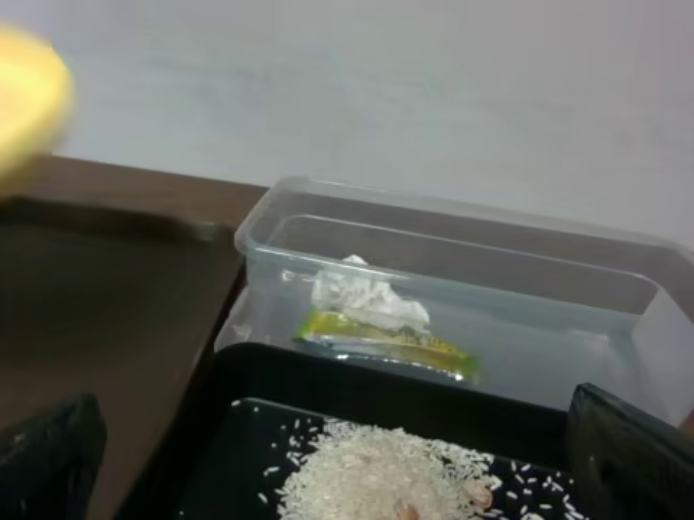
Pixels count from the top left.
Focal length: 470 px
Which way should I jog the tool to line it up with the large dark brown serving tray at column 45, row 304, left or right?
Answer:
left
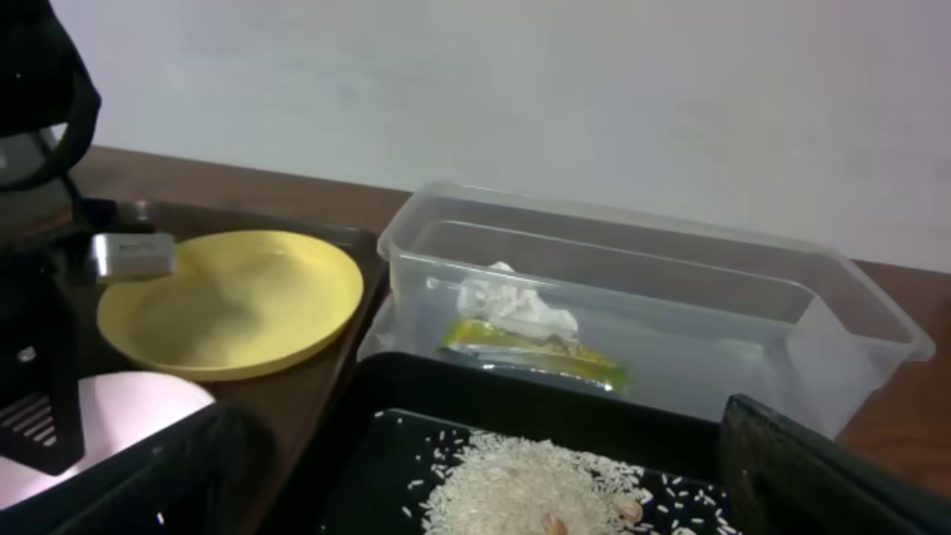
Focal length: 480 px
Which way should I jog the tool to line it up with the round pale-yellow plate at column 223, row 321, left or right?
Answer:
left
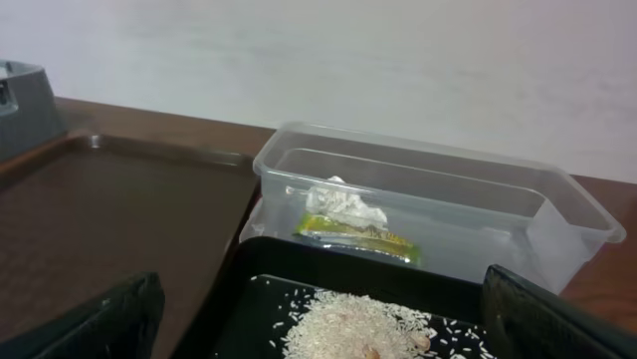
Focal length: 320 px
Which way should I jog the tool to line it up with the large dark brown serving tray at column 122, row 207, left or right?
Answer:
left
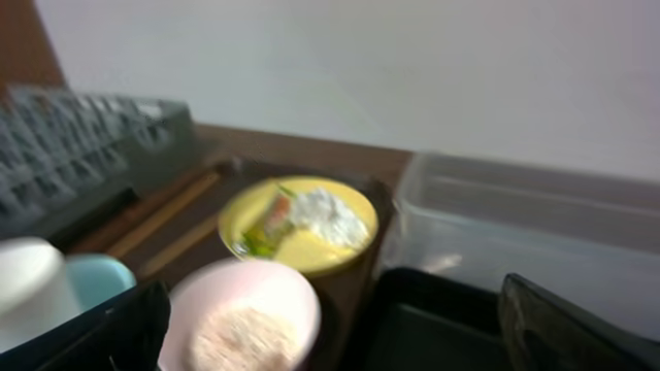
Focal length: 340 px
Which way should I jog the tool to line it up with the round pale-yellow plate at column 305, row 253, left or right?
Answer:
left
